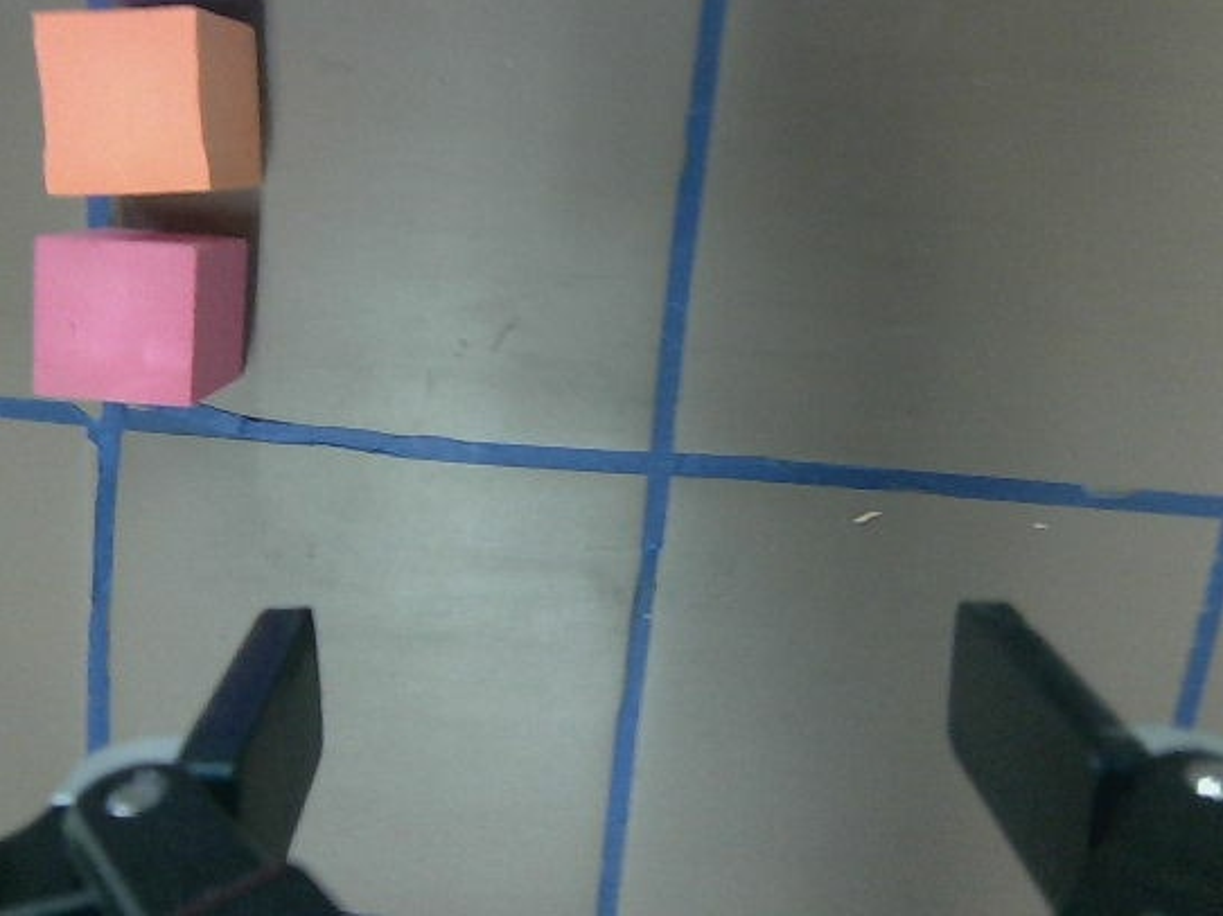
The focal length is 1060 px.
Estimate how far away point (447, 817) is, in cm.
48.2
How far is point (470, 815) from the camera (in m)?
0.48
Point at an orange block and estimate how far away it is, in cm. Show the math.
Pixel: (150, 91)
Endpoints: (44, 105), (258, 96)
Size in the image = sqrt((258 - 44)^2 + (105 - 96)^2) = 214 px
Physical size: about 7.5 cm
Depth = focal length * physical size / size in the image = 1060 * 7.5 / 214 = 37.1 cm
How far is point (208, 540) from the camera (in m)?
0.46
